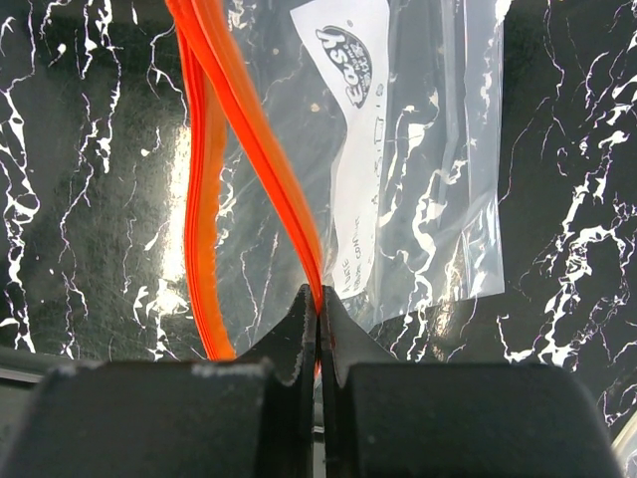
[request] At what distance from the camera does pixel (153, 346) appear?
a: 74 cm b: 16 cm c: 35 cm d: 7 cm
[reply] c
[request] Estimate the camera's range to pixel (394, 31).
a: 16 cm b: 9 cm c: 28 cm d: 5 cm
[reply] c
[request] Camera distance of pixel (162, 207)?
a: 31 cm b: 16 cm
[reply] a
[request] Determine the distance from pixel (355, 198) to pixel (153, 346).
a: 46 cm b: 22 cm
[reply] b
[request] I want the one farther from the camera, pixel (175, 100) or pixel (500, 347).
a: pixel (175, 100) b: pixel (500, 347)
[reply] b
